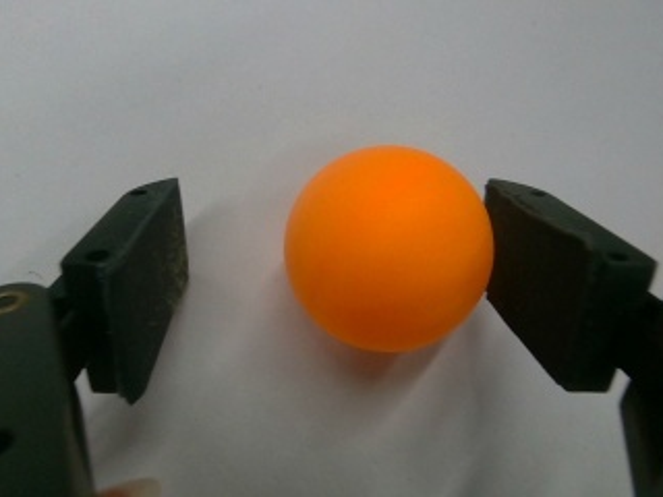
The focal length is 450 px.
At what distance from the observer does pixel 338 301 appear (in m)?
0.08

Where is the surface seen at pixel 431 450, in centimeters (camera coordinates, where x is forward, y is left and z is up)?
(9.5, -2.1, -4.2)

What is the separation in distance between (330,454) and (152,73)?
0.11 m

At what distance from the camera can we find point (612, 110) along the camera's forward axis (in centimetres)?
15.0

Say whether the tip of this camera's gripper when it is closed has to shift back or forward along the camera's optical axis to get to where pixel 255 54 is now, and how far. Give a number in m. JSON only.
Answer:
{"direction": "forward", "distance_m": 0.021}

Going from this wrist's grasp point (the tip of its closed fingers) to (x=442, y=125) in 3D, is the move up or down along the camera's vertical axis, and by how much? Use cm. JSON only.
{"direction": "up", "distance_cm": 3.1}

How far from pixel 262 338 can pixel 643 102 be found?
14.8 cm

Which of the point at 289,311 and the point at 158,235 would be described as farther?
the point at 289,311

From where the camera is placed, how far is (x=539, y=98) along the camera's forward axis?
146 millimetres

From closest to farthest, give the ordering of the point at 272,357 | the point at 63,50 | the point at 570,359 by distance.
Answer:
the point at 570,359 < the point at 272,357 < the point at 63,50

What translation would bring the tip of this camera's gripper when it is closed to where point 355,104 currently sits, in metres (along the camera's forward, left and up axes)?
(0.021, -0.009, 0.037)

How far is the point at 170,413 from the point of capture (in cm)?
8.7

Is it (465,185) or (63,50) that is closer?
(465,185)

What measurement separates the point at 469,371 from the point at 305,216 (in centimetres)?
5.5

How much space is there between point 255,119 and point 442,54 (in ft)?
0.22

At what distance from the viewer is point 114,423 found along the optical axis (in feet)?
0.28

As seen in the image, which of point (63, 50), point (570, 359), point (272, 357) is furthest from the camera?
point (63, 50)

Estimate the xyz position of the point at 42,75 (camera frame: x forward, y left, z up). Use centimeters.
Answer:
(11.2, 7.6, 4.5)

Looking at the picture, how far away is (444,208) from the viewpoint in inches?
3.01

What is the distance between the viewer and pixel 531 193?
9.0 centimetres

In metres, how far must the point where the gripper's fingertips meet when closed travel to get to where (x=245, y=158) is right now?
0.03

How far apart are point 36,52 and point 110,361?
98 mm

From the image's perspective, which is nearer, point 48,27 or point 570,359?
point 570,359

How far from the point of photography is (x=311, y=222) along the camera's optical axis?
0.08 meters

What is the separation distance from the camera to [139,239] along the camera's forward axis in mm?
68

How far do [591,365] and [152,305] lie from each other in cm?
7.1

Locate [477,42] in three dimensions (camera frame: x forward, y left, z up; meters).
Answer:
(0.150, -0.048, 0.068)
